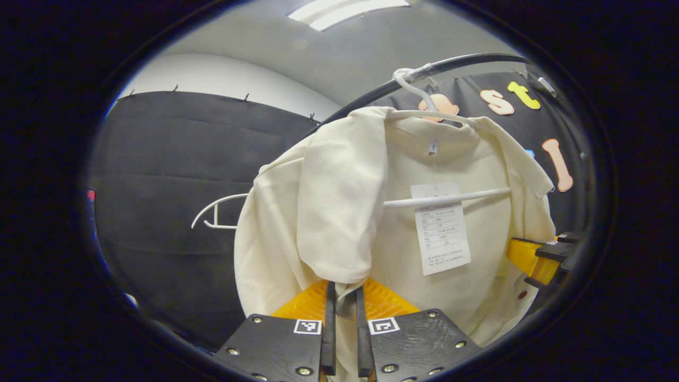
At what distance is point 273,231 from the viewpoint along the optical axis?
0.426 feet

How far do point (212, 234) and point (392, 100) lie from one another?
53.13 inches

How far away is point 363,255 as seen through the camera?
0.098 metres

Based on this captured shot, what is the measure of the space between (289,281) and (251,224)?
6.7 centimetres

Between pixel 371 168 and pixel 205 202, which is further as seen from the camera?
pixel 205 202

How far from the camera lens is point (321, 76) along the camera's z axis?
1.671 meters

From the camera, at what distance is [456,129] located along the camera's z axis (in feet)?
0.443

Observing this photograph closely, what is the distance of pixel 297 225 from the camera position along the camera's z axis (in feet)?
0.389

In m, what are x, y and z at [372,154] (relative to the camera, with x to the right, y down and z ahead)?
(0.025, -0.033, 0.121)

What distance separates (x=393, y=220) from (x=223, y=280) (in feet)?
2.879

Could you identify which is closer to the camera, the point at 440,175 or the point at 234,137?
the point at 440,175

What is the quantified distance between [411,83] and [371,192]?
184 mm

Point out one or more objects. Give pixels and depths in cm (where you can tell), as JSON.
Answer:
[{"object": "white plastic hanger", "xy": [450, 197]}, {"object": "cream fabric shirt", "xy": [339, 212], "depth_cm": 10.8}]

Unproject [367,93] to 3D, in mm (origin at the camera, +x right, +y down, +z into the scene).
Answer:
(44, -166, 208)

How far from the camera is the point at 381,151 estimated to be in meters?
0.120

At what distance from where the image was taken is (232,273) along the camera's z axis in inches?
24.70

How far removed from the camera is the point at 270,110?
3.512ft

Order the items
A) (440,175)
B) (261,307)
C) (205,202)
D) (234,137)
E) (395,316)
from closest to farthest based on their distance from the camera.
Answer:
(395,316) < (261,307) < (440,175) < (205,202) < (234,137)
